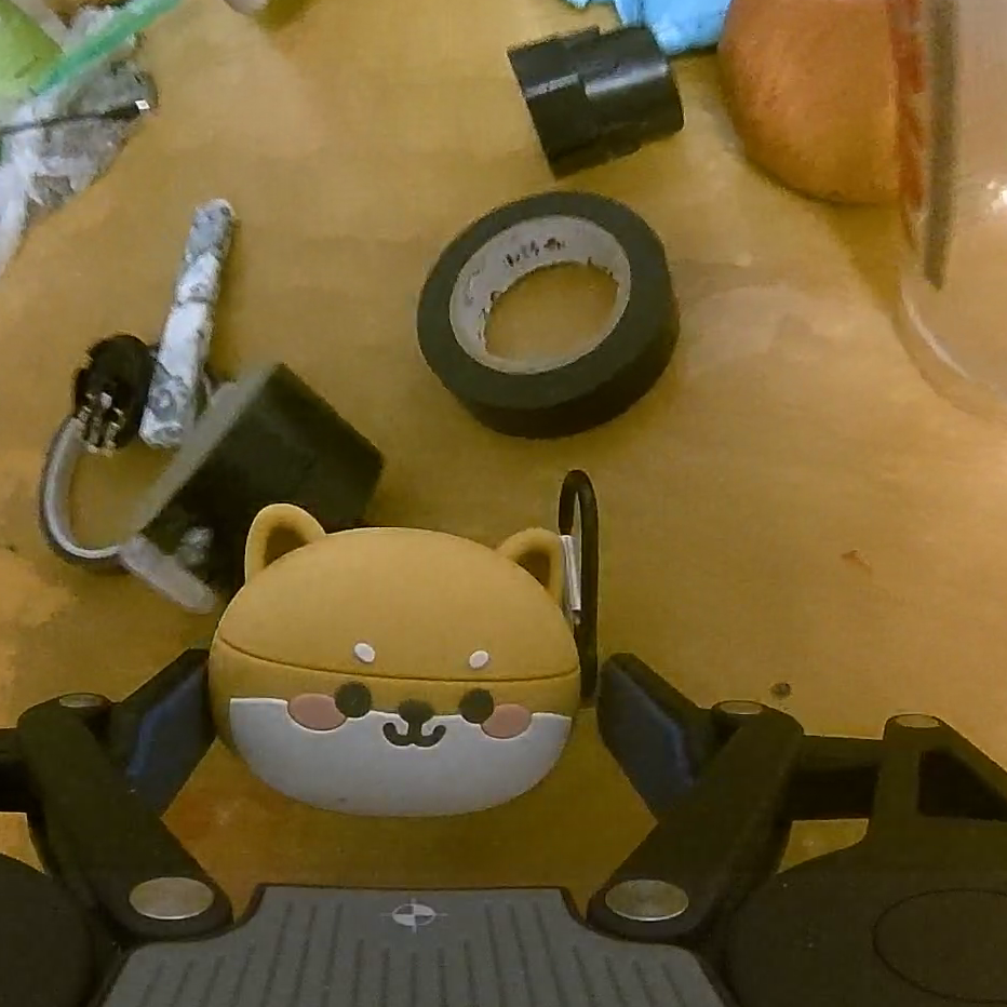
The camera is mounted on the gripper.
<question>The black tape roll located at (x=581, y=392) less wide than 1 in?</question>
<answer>No</answer>
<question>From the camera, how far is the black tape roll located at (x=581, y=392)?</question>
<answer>199 mm</answer>
